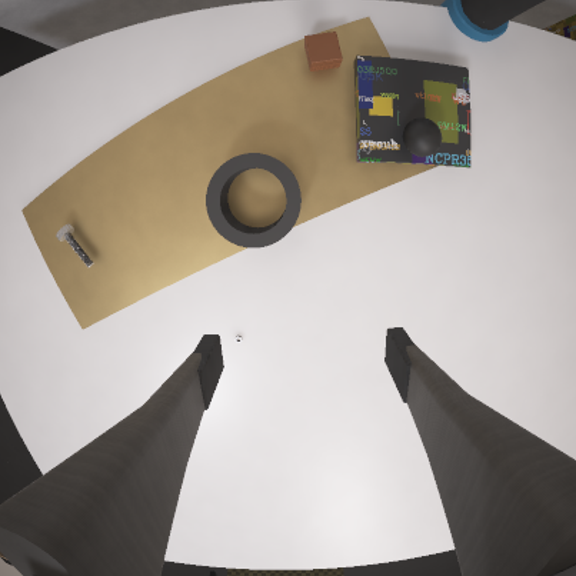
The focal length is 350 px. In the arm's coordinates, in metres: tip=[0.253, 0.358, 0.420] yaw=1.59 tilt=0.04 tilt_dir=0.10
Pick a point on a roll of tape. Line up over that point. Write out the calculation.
Roll of tape: pixel (225, 212)
Where the gripper would land: (298, 222)
Gap right in the picture ≈ -0.086 m
Gap up in the picture ≈ 0.021 m
Picture right, in the arm's axes = (cos(yaw), sin(yaw)) = (cos(1.59), sin(1.59)) = (-0.019, 1.000)
Picture up, in the arm's axes = (-sin(yaw), cos(yaw)) = (-1.000, -0.019)
Move = gap right × picture right + gap up × picture up = -0.086 × (-0.019, 1.000) + 0.021 × (-1.000, -0.019) = (-0.019, -0.086) m
Goal = tip + move = (0.253, 0.358) + (-0.019, -0.086) = (0.234, 0.272) m
Distance to move = √((-0.019)² + (-0.086)²) = 0.088 m
Lined up to begin with (within 0.02 m)? 0.088 ≥ 0.02, so no
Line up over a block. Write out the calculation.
Block: pixel (323, 50)
Where the gripper would land: (298, 222)
Gap right in the picture ≈ 0.038 m
Gap up in the picture ≈ 0.209 m
Picture right, in the arm's axes = (cos(yaw), sin(yaw)) = (cos(1.59), sin(1.59)) = (-0.019, 1.000)
Picture up, in the arm's axes = (-sin(yaw), cos(yaw)) = (-1.000, -0.019)
Move = gap right × picture right + gap up × picture up = 0.038 × (-0.019, 1.000) + 0.209 × (-1.000, -0.019) = (-0.210, 0.034) m
Goal = tip + move = (0.253, 0.358) + (-0.210, 0.034) = (0.043, 0.392) m
Distance to move = √((-0.210)² + 0.034²) = 0.213 m
Lined up to begin with (within 0.02 m)? 0.213 ≥ 0.02, so no
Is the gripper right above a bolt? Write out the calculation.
Bolt: pixel (75, 243)
Where the gripper would land: (298, 222)
Gap right in the picture ≈ -0.317 m
Gap up in the picture ≈ -0.005 m
Picture right, in the arm's axes = (cos(yaw), sin(yaw)) = (cos(1.59), sin(1.59)) = (-0.019, 1.000)
Picture up, in the arm's axes = (-sin(yaw), cos(yaw)) = (-1.000, -0.019)
Move = gap right × picture right + gap up × picture up = -0.317 × (-0.019, 1.000) + (-0.005) × (-1.000, -0.019) = (0.011, -0.317) m
Goal = tip + move = (0.253, 0.358) + (0.011, -0.317) = (0.264, 0.041) m
Distance to move = √(0.011² + (-0.317)²) = 0.317 m
Lined up (within 0.02 m)? 0.317 ≥ 0.02, so no
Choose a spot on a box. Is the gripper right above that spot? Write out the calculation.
Box: pixel (406, 99)
Where the gripper would land: (298, 222)
Gap right in the picture ≈ 0.136 m
Gap up in the picture ≈ 0.153 m
Picture right, in the arm's axes = (cos(yaw), sin(yaw)) = (cos(1.59), sin(1.59)) = (-0.019, 1.000)
Picture up, in the arm's axes = (-sin(yaw), cos(yaw)) = (-1.000, -0.019)
Move = gap right × picture right + gap up × picture up = 0.136 × (-0.019, 1.000) + 0.153 × (-1.000, -0.019) = (-0.156, 0.133) m
Goal = tip + move = (0.253, 0.358) + (-0.156, 0.133) = (0.097, 0.491) m
Distance to move = √((-0.156)² + 0.133²) = 0.205 m
Lined up (within 0.02 m)? 0.205 ≥ 0.02, so no
